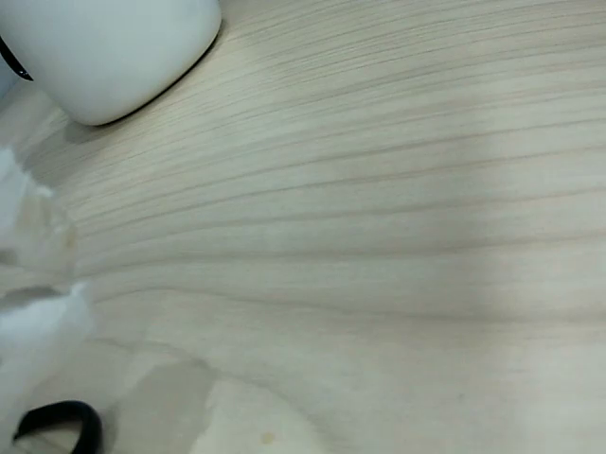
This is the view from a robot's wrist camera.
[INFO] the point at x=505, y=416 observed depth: 64 millimeters.
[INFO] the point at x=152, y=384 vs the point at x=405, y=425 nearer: The point at x=405, y=425.
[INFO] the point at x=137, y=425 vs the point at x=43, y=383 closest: The point at x=137, y=425.
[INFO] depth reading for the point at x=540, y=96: 97 millimeters.
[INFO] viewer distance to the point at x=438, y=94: 111 millimeters.
